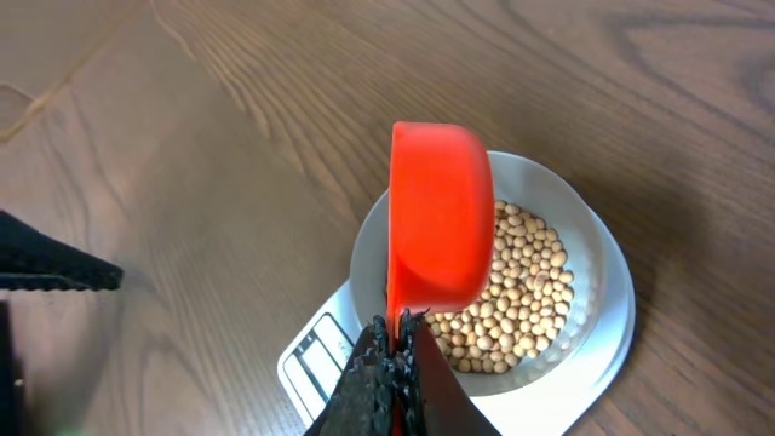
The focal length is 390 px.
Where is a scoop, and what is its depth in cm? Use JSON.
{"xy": [442, 199], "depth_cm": 10.7}
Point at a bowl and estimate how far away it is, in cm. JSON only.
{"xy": [528, 185], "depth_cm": 20.1}
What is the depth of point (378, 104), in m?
0.360
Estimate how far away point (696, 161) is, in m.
0.237
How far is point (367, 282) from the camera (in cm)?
21.3
